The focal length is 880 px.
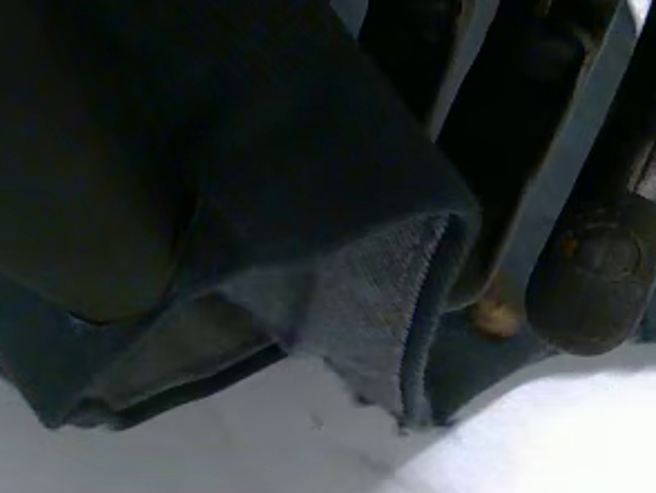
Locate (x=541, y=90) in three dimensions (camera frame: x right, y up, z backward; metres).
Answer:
(0.031, 0.023, -0.133)

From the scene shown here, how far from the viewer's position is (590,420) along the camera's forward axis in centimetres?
25.1

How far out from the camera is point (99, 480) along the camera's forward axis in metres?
0.152

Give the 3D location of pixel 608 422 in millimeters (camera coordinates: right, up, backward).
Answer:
(83, -52, -256)

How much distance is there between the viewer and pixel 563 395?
25.1cm

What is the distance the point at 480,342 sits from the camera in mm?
229

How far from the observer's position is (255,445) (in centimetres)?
17.7

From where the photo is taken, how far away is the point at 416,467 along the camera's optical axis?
0.655 ft

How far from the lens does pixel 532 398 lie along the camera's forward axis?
0.241 meters

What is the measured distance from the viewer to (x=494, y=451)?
0.717ft

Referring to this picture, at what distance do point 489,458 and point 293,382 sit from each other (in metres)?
0.057

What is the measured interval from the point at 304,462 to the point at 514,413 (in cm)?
7.5

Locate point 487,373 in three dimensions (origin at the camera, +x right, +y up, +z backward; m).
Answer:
(0.041, -0.033, -0.226)

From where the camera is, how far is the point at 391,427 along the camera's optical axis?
0.665ft
